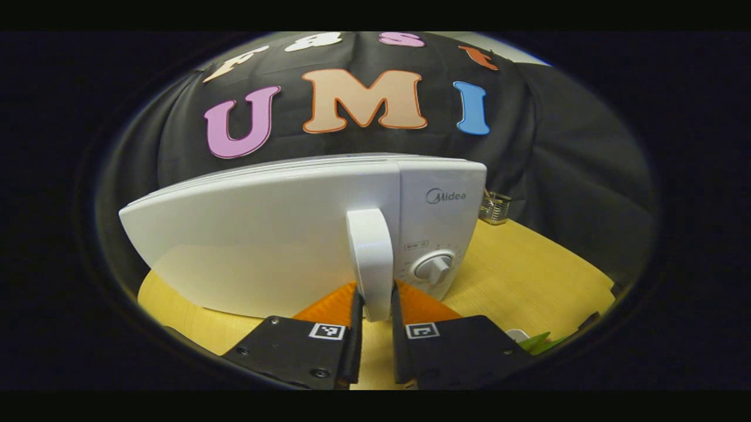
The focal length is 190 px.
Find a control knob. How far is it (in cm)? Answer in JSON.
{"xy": [433, 269], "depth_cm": 15.7}
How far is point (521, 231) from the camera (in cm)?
42.8
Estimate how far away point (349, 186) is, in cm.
11.2
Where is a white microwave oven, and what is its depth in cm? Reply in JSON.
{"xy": [281, 234], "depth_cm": 11.8}
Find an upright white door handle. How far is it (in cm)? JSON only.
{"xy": [370, 257], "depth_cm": 10.1}
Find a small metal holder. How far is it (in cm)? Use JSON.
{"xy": [495, 206], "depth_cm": 48.5}
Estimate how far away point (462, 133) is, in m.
0.501
